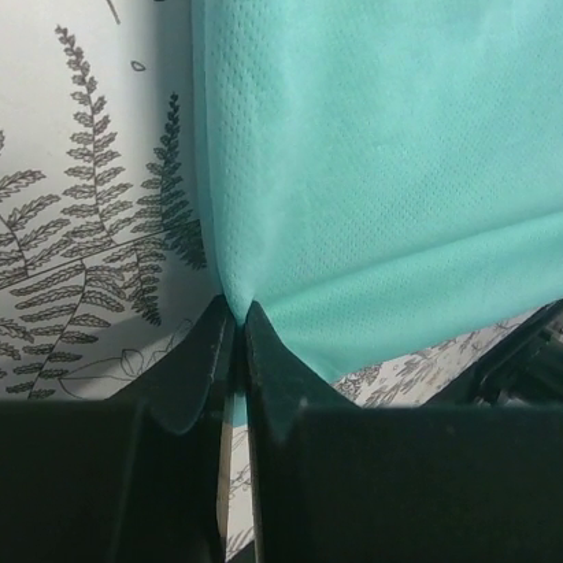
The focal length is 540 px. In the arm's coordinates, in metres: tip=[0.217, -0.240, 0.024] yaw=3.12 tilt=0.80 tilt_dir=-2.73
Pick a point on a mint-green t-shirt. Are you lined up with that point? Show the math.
Mint-green t-shirt: pixel (430, 118)
Going straight down, the gripper lands at: (216, 297)
Gap right in the picture ≈ 0.062 m
Gap up in the picture ≈ 0.043 m
Picture right, in the arm's axes = (cos(yaw), sin(yaw)) = (cos(3.12), sin(3.12)) = (-1.000, 0.022)
Picture up, in the arm's axes = (-sin(yaw), cos(yaw)) = (-0.022, -1.000)
Move = gap right × picture right + gap up × picture up = 0.062 × (-1.000, 0.022) + 0.043 × (-0.022, -1.000) = (-0.063, -0.042) m
Goal = tip + move = (0.217, -0.240) + (-0.063, -0.042) = (0.154, -0.282) m
Length of the move = √((-0.063)² + (-0.042)²) = 0.076 m
Lined up (within 0.02 m)? 0.076 ≥ 0.02, so no
